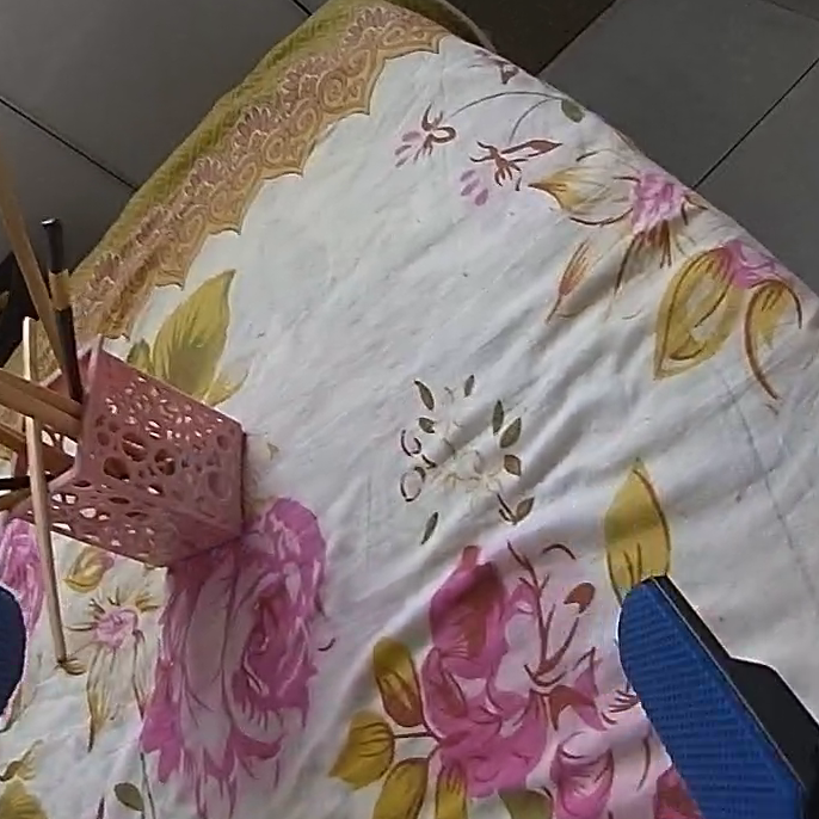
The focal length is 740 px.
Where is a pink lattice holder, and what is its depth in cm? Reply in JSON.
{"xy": [153, 487], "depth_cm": 33.6}
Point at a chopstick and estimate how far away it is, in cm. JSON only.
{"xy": [0, 503], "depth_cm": 33.4}
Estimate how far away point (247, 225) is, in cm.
49.1
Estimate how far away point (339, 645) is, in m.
0.29
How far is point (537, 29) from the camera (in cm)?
87.6
